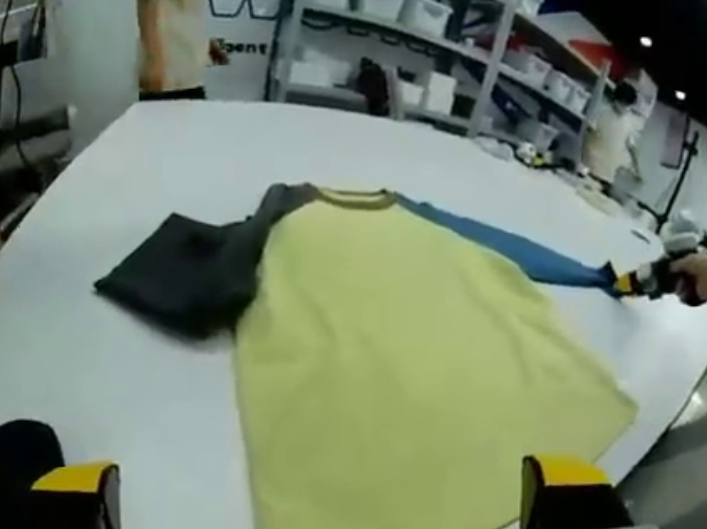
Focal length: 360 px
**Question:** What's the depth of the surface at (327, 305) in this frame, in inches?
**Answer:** about 11.3 inches

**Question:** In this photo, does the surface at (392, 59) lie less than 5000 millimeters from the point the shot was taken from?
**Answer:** yes

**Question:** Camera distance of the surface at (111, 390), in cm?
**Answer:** about 17.4 centimeters

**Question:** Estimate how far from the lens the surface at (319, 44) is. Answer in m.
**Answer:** about 2.352 meters

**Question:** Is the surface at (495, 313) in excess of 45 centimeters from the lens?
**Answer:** no

